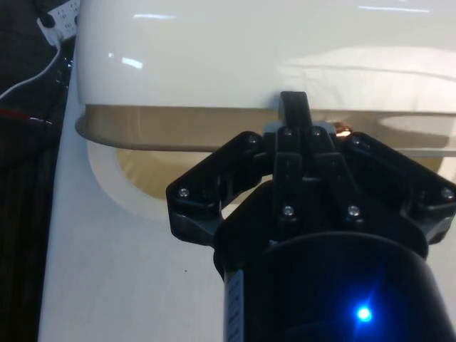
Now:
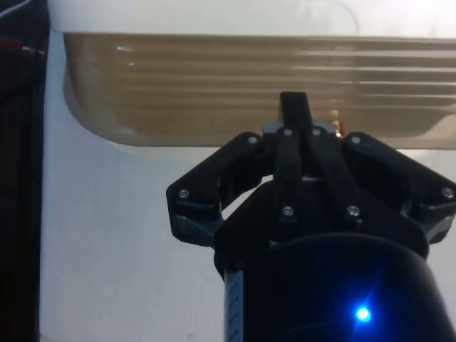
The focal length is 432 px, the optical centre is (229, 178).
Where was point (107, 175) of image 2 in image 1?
[113, 234]
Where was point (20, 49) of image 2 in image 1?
[27, 119]
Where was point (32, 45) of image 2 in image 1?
[39, 116]
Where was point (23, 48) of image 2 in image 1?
[31, 118]
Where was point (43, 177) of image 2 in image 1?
[51, 237]
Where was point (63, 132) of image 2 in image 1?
[73, 193]
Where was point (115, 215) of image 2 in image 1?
[119, 275]
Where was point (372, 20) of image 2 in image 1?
[362, 83]
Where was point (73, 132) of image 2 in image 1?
[83, 193]
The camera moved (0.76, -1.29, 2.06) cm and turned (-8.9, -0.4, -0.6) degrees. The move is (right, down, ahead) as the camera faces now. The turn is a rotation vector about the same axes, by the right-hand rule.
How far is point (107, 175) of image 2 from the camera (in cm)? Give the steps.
Match in image 1: (113, 234)
Lens distortion: small
Without the rotation = (113, 234) rotated by (8.9, 0.4, 0.6) degrees = (117, 165)
Parallax in x = 117 - 107 = 10 px
Pixels from centre = 117 - 229 = -112 px
Depth = (focal length * move right - pixels from centre * move ahead) / parallax = (432 * 0.76 - (-112) * 2.06) / 10 = (328.32 - (-230.72)) / 10 = 559.04 / 10 = 55.9 cm
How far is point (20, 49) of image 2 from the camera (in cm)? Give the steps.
Match in image 1: (27, 119)
Lens distortion: small
Without the rotation = (27, 119) rotated by (8.9, 0.4, 0.6) degrees = (25, 47)
Parallax in x = 25 - 20 = 5 px, too small to triangulate
Estimated depth: about 126.6 cm
